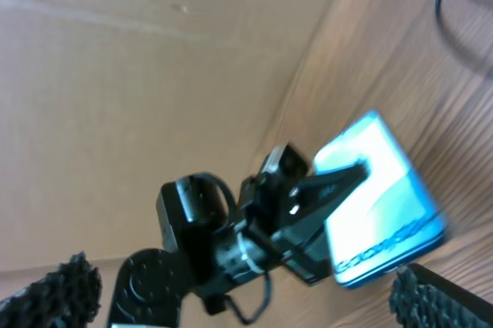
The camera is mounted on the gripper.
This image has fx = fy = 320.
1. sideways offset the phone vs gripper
Right: 8.7 cm
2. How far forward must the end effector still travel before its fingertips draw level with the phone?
About 9.9 cm
